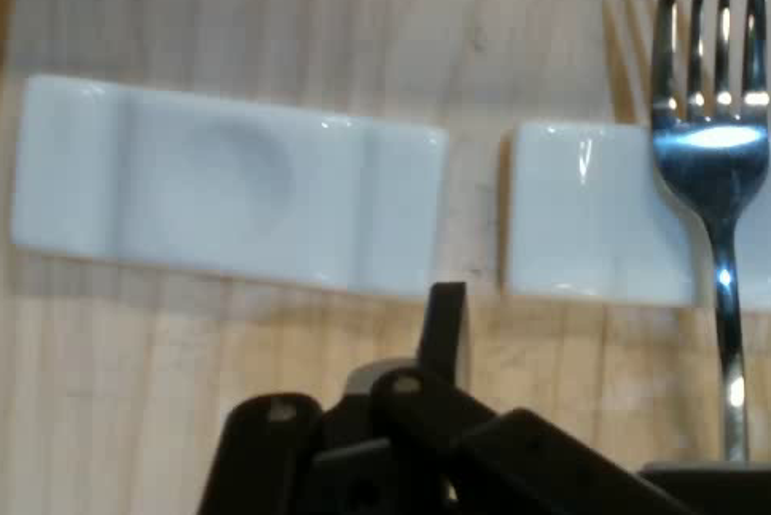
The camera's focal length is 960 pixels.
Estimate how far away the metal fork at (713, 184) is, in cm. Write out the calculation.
Physical size ≈ 2.1 cm
Edges: (666, 184), (760, 184)
Size in the image = 760 - 666 = 94 px
Distance = focal length · physical size / size in the image = 960 · 2.1 / 94 = 21.4 cm
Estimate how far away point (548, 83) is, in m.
0.251
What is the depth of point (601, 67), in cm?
25.1
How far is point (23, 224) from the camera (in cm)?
23.4
